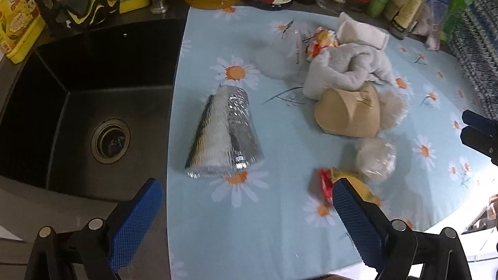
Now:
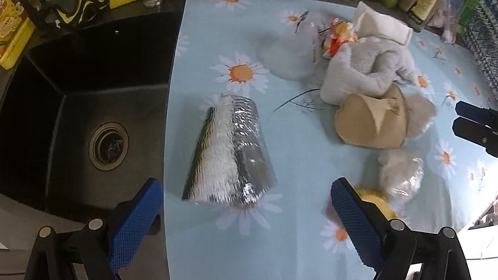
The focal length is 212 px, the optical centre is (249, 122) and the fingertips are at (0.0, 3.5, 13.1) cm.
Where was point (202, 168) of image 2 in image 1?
[203, 141]
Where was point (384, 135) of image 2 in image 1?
[359, 124]
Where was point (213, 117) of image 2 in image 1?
[212, 102]
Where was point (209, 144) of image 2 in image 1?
[209, 122]
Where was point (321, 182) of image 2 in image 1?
[304, 164]
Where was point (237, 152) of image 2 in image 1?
[231, 128]
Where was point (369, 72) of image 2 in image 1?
[345, 71]
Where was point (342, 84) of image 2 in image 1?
[320, 80]
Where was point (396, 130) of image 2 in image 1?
[370, 121]
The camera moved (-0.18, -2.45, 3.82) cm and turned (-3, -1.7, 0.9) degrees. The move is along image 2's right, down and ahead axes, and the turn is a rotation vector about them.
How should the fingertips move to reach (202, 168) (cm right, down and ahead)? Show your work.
Same point in image 1: (203, 141)
Lens distortion: small
With the camera's turn undone = (203, 141) rotated by (3, 1.7, -0.9) degrees = (210, 130)
Disparity in y = 130 - 168 = -38 px
Pixels from centre = 130 - 122 = 8 px
Depth = (focal length * move down - pixels from centre * move ahead) / disparity = (212 * (-2.45) - 8 * 3.82) / (-38) = (-519.4 - 30.56) / (-38) = -549.96 / (-38) = 14.5 cm
Right of the camera ~ -3.3 cm
Down from the camera ~ 3.3 cm
From the fingertips = (right, down, depth) - fingertips = (-3.3, 3.3, 14.5) - (0.0, 3.5, 13.1) = (-3.3, -0.2, 1.4) cm
Between the fingers? maybe
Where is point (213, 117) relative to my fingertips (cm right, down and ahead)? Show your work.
Same point in image 1: (212, 102)
Lens distortion: small
With the camera's turn undone = (212, 102) rotated by (3, 1.7, -0.9) degrees = (218, 91)
Disparity in y = 91 - 117 = -26 px
Pixels from centre = 91 - 122 = -31 px
Depth = (focal length * move down - pixels from centre * move ahead) / disparity = (212 * (-2.45) - (-31) * 3.82) / (-26) = (-519.4 - (-118.42)) / (-26) = -400.98 / (-26) = 15.4 cm
Right of the camera = (x - centre x) * depth / focal length = (213 - 249) * 15.4 / 212 = -2.6 cm
Down from the camera = (y - centre y) * depth / focal length = (117 - 122) * 15.4 / 212 = -0.4 cm
From the fingertips = (right, down, depth) - fingertips = (-2.6, -0.4, 15.4) - (0.0, 3.5, 13.1) = (-2.6, -3.9, 2.3) cm
Between the fingers? no
